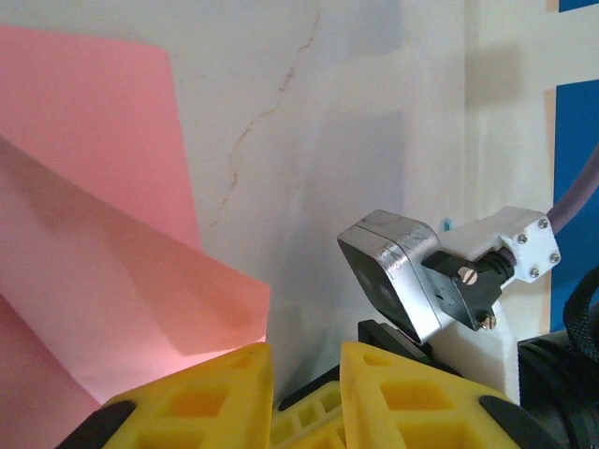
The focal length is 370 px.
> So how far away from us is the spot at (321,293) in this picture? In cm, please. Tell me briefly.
19.7 cm from the camera.
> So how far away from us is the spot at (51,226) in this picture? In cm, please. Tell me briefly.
8.6 cm from the camera.
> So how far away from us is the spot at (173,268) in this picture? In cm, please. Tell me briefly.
11.6 cm from the camera.
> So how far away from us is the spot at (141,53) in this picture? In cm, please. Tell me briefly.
10.5 cm from the camera.
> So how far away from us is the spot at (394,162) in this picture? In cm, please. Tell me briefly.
29.7 cm from the camera.
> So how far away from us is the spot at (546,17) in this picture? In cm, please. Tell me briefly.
57.6 cm from the camera.
